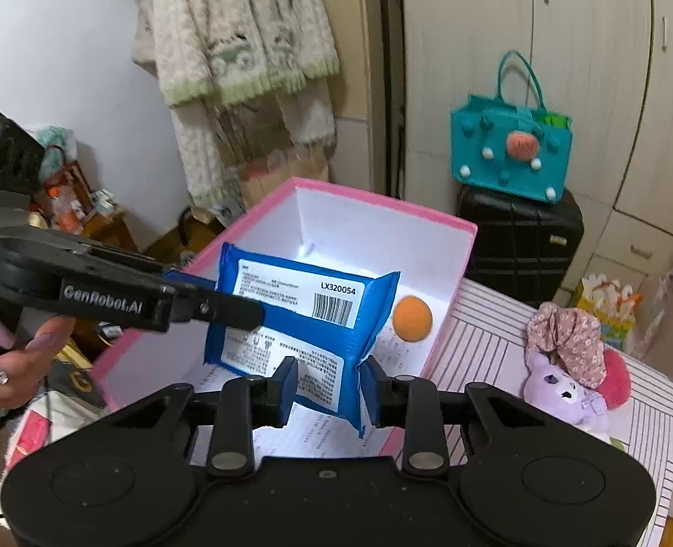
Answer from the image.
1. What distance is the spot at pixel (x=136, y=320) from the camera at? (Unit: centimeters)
Estimated at 10.1cm.
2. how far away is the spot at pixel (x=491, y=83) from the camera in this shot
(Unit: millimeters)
712mm, roughly.
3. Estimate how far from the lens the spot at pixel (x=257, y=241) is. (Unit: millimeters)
Its depth is about 327mm.
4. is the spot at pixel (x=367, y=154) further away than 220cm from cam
No.
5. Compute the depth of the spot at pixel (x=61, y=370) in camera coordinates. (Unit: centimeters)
About 59.6cm from the camera.
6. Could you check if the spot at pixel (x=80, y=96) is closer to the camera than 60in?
Yes.
